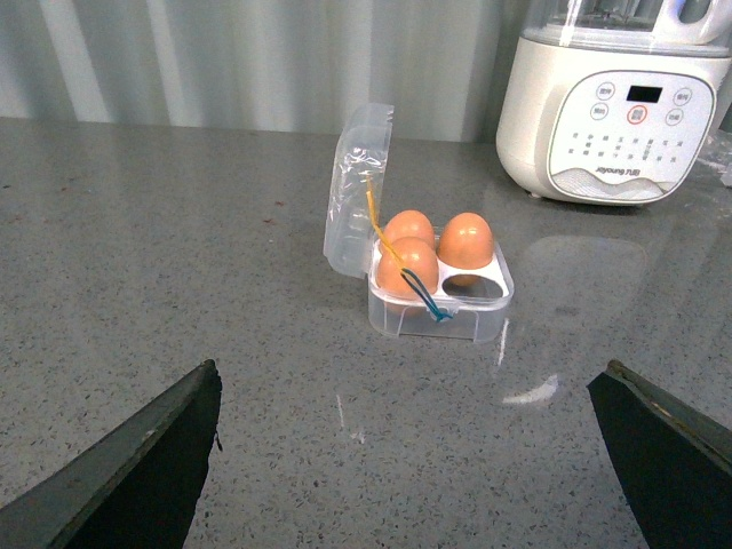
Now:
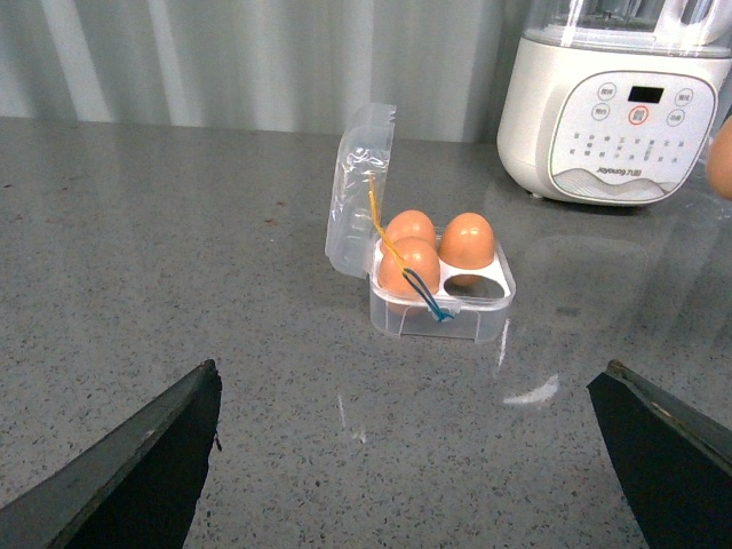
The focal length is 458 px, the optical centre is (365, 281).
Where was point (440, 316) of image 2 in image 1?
[439, 316]
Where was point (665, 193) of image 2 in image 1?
[663, 193]
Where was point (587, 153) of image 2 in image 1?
[586, 153]
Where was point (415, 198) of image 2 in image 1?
[414, 198]
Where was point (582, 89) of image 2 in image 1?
[581, 89]
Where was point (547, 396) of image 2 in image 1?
[545, 396]
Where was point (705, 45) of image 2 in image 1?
[703, 44]
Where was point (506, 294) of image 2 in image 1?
[504, 294]
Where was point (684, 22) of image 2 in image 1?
[682, 21]
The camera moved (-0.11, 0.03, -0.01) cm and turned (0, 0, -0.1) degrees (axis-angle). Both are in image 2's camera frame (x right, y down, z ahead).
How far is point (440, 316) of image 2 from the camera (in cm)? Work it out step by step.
In image 1: (439, 316)
Lens distortion: small
Without the rotation = (439, 316) rotated by (0, 0, 0.1) degrees = (439, 316)
Shift in x = 439 − 440 = -1 px, too small to triangulate
Estimated depth ≈ 29.2 cm
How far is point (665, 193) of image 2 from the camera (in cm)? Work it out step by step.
In image 1: (663, 193)
Lens distortion: small
Without the rotation = (663, 193) rotated by (0, 0, 0.1) degrees = (663, 194)
Shift in x = 663 − 665 = -2 px, too small to triangulate
Estimated depth ≈ 48.4 cm
